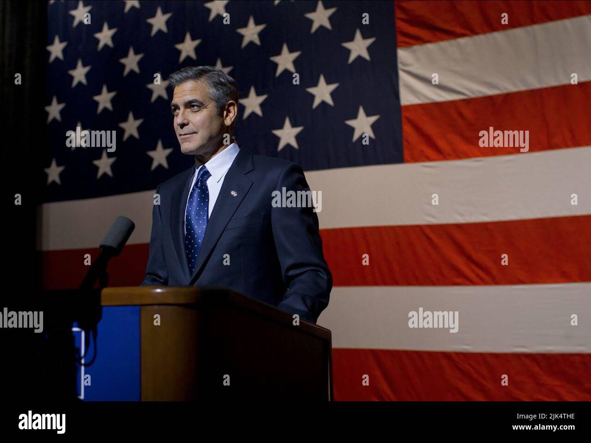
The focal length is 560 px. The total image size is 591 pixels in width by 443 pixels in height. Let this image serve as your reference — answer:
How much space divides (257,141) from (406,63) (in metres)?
0.98

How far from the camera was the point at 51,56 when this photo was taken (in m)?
4.18

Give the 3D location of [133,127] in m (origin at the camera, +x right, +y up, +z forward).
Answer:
(-1.11, 0.64, 3.81)

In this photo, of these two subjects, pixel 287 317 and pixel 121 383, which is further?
pixel 287 317

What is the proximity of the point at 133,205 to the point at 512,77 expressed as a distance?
2.43 m

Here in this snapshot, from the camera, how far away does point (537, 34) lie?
2771 millimetres

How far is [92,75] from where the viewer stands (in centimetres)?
399

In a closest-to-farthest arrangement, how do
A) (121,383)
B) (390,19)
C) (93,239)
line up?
(121,383) → (390,19) → (93,239)

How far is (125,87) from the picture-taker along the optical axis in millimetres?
3858

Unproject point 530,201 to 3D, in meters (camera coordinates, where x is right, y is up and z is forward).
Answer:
(1.15, 0.10, 2.72)

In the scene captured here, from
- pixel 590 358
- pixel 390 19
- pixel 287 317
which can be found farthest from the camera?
pixel 390 19

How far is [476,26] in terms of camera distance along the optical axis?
9.52 ft

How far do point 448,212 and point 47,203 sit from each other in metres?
2.85

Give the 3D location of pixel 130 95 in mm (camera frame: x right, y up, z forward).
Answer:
(-1133, 867, 3832)

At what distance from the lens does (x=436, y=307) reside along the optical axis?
2.84 metres

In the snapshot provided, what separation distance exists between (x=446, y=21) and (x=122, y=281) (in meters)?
2.51

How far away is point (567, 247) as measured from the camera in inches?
104

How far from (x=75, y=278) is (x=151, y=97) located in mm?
1361

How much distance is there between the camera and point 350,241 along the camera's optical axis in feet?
10.1

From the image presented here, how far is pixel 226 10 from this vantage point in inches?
141

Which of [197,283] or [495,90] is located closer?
[197,283]

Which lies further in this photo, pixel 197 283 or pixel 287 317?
pixel 197 283

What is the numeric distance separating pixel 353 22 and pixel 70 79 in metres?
2.17
